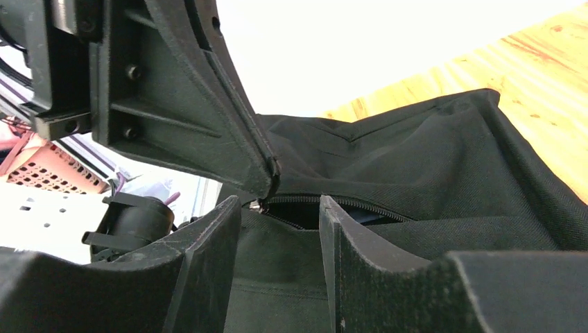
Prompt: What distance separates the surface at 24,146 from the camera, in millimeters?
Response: 574 mm

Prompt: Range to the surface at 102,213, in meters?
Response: 0.309 m

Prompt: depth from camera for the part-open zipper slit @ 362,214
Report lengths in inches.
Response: 8.1 in

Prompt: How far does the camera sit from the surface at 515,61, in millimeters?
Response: 418 mm

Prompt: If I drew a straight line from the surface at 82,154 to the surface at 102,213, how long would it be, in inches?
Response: 15.4 in

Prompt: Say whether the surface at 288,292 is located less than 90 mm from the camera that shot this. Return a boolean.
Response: false

